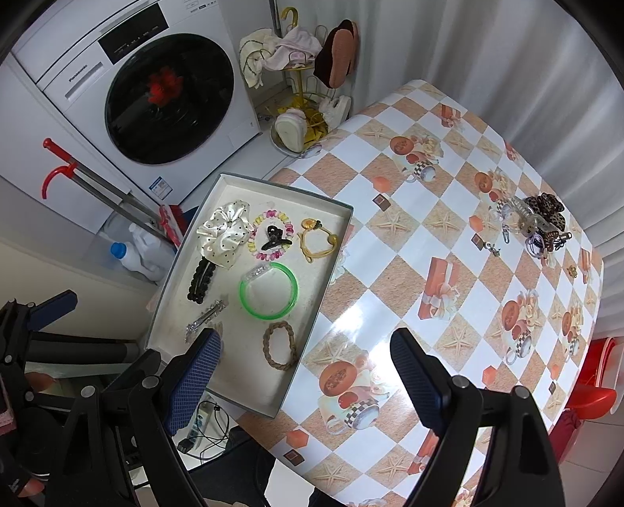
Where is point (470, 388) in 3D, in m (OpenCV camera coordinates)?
(0.059, 0.049, 0.066)

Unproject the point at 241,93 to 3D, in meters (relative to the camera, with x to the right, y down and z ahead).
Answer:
(-0.278, -0.651, 0.803)

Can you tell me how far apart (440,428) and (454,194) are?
0.396 meters

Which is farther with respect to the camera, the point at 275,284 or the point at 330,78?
the point at 330,78

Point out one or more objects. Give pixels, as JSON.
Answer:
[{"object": "red stool", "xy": [592, 396]}]

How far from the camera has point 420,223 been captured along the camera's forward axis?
13.59 inches

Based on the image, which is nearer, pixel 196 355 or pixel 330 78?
pixel 196 355

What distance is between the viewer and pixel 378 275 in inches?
12.76

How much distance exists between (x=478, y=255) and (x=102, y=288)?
934 millimetres

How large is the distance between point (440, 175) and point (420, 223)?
0.112 metres

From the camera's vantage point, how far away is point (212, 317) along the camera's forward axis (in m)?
0.307

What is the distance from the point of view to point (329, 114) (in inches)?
35.21

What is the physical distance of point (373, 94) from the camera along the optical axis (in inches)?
30.27

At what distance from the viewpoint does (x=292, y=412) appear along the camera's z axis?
0.272 meters

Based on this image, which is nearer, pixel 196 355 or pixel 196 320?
pixel 196 355

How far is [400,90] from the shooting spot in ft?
1.475

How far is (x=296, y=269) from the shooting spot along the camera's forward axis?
0.324 meters

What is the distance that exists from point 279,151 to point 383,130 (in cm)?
77.8
